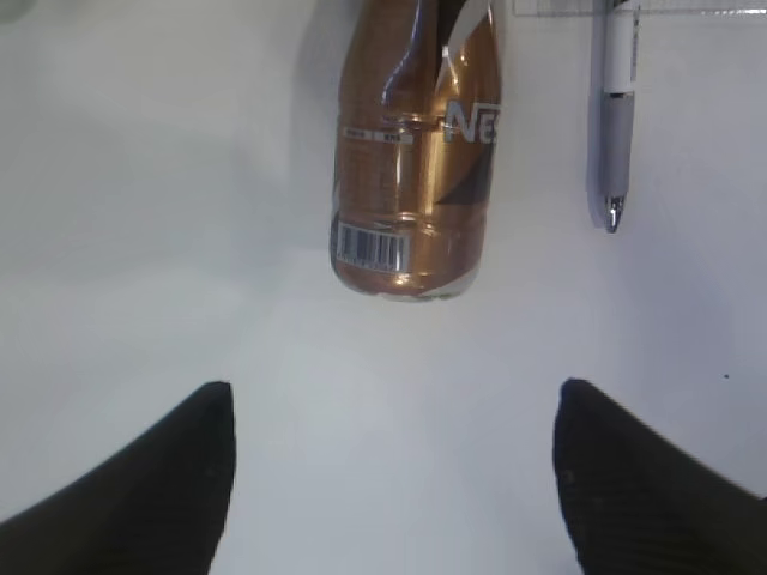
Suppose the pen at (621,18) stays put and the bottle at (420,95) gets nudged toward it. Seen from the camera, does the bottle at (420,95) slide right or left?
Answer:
Right
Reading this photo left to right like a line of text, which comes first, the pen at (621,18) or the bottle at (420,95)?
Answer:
The bottle
